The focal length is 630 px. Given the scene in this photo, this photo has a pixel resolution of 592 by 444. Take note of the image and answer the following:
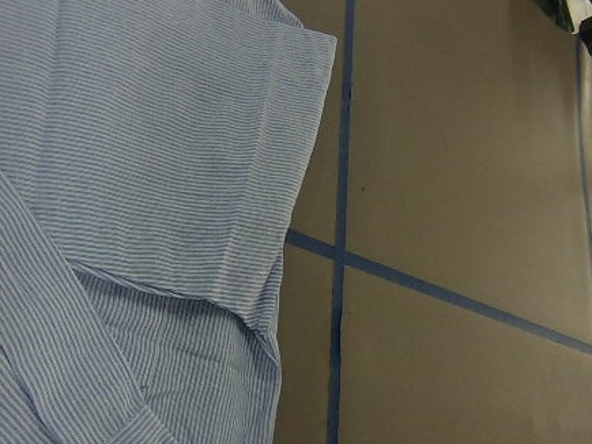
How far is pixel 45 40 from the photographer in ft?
1.030

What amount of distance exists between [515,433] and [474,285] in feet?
0.418

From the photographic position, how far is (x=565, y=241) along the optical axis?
0.686 m

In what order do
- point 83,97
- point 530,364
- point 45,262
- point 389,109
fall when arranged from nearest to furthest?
1. point 45,262
2. point 83,97
3. point 389,109
4. point 530,364

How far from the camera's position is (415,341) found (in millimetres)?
465

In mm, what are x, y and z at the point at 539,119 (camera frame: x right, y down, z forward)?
(267, -112, 718)

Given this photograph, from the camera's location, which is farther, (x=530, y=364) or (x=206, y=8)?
(x=530, y=364)

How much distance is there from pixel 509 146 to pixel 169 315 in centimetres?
44.6

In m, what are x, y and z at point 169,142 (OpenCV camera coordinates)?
(-0.070, -0.044, 0.351)

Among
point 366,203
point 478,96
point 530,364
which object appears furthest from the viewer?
point 478,96

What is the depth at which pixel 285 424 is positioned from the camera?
1.185ft

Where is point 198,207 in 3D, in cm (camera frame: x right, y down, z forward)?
(-5.4, -0.8, 34.7)

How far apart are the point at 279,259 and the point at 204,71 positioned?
0.397 feet

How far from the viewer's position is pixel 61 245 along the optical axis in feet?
0.951

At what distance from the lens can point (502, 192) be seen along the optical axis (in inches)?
24.25

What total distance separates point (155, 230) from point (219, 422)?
106mm

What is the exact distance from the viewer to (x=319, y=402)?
0.384 metres

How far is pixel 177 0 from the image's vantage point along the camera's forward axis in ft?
1.259

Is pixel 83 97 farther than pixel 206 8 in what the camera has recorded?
No

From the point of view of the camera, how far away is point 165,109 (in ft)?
1.166

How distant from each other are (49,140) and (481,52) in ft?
1.594

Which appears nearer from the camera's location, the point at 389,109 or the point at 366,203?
the point at 366,203

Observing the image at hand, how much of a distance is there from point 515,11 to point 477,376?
0.442 m
